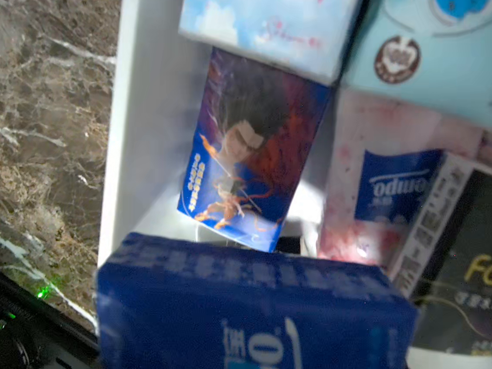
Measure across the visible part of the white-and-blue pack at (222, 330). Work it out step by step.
Real size ≈ 6.3 cm
Edges: (100, 330), (413, 330)
Size in pixels = 413 − 100 = 313 px
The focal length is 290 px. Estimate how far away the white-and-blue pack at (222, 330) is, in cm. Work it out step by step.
Depth = focal length × real size / size in pixels = 290 × 6.3 / 313 = 5.8 cm
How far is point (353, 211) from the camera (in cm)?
11.5
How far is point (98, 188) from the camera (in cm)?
18.9
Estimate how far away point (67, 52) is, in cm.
16.9
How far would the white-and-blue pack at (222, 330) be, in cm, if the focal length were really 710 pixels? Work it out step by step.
Depth = focal length × real size / size in pixels = 710 × 6.3 / 313 = 14.3 cm
